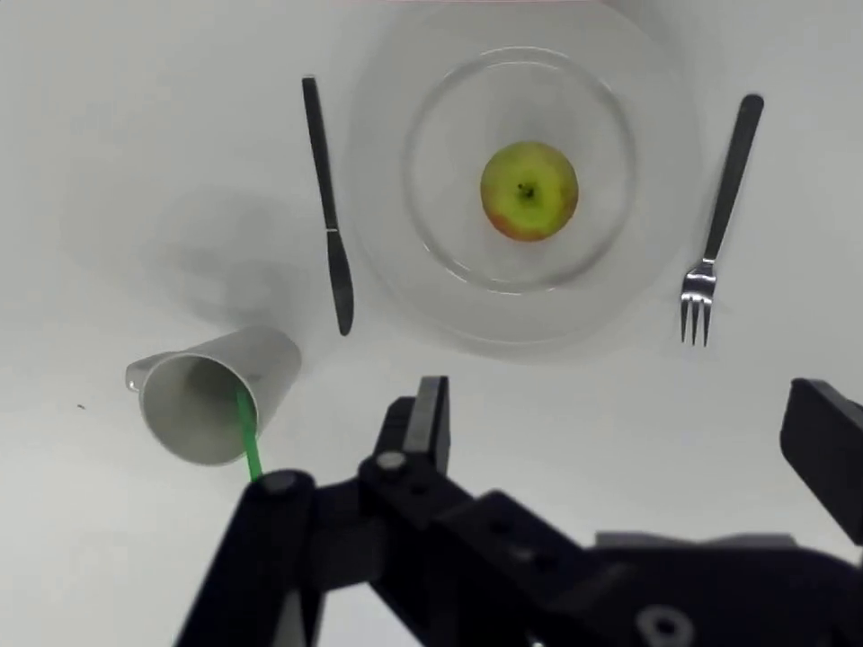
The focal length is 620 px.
the apple at pixel x=527, y=176 / the mug at pixel x=188, y=380 distance	304 millimetres
the round white plate at pixel x=491, y=75 / the fork at pixel x=699, y=284 distance	224 millimetres
camera proximity the mug vs the apple	the apple
the apple real width	66 millimetres
